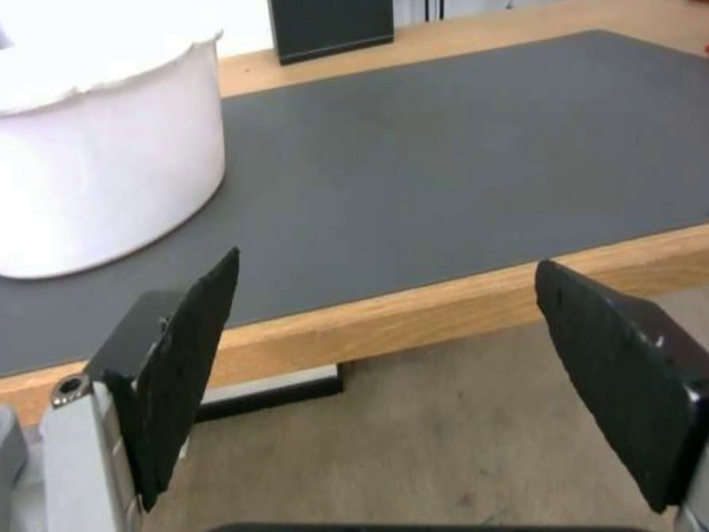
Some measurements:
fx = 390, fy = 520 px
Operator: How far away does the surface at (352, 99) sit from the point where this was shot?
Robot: It's roughly 47.2 cm from the lens.
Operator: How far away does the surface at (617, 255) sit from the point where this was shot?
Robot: It's roughly 23.6 cm from the lens.
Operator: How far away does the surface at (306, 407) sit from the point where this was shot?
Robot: It's roughly 116.9 cm from the lens.
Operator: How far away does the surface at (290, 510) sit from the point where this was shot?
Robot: It's roughly 95.8 cm from the lens.
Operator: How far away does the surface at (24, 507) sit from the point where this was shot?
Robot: It's roughly 7.3 cm from the lens.
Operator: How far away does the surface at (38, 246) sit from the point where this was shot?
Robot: It's roughly 25.6 cm from the lens.
